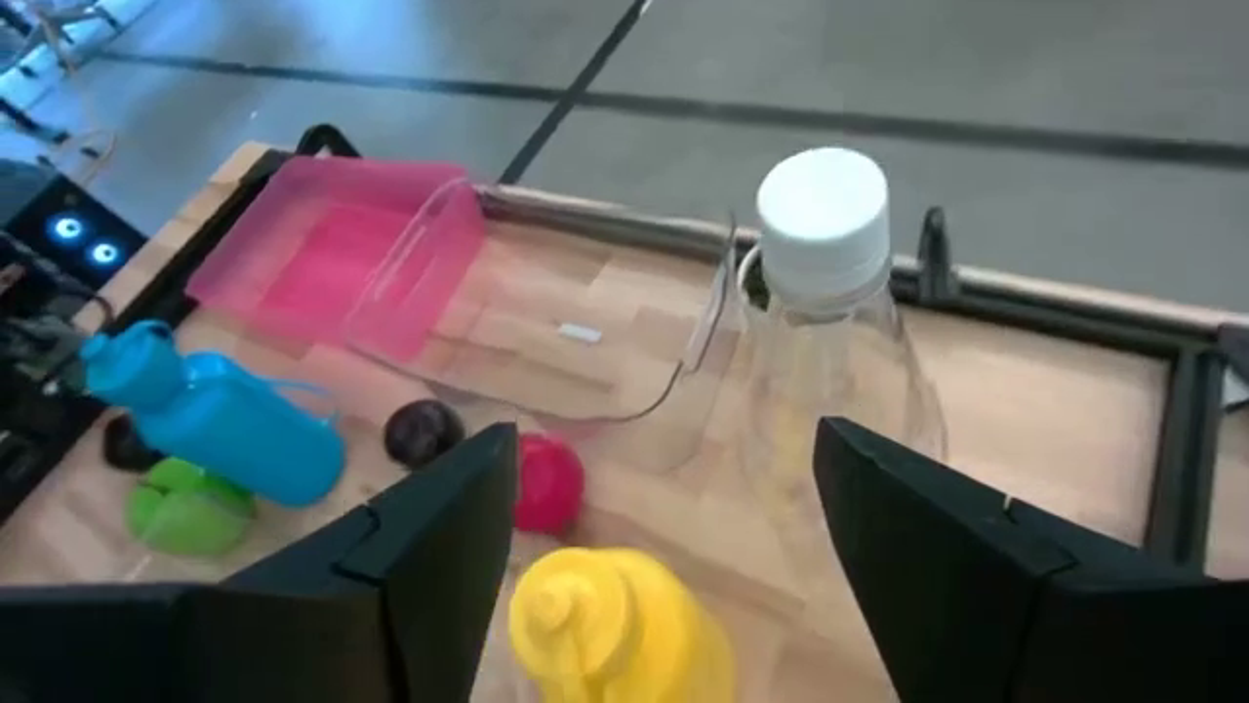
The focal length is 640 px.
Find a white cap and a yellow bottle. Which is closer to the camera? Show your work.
White cap: at (820, 215), depth ≈ 14.4 cm
Yellow bottle: at (605, 616), depth ≈ 22.2 cm
Compare the depths: 14.4 < 22.2
Closer to the camera: white cap
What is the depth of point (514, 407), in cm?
50.2
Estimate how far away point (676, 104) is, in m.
2.035
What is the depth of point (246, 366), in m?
0.628
